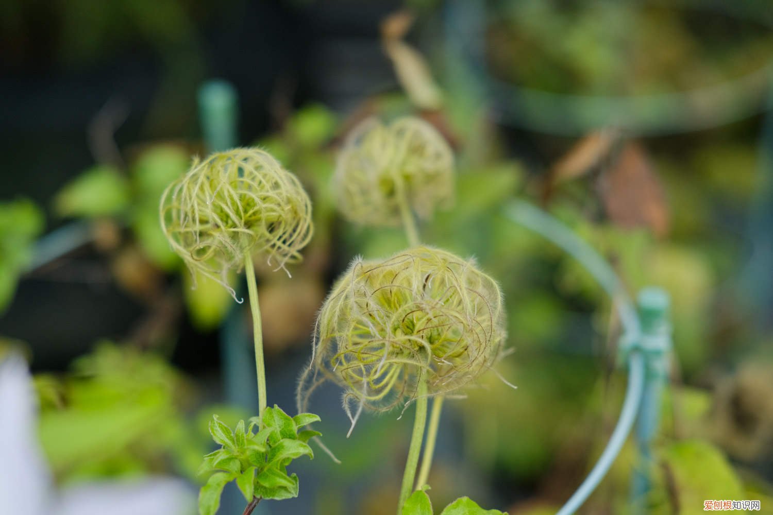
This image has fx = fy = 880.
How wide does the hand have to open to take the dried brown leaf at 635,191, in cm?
roughly 2 centimeters

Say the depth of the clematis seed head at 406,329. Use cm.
roughly 23 centimeters

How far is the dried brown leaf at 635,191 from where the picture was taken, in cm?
roughly 33 centimeters

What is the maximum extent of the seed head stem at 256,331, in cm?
roughly 5 centimeters

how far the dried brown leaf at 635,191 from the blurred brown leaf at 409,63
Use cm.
roughly 10 centimeters

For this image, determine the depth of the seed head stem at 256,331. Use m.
roughly 0.23 meters

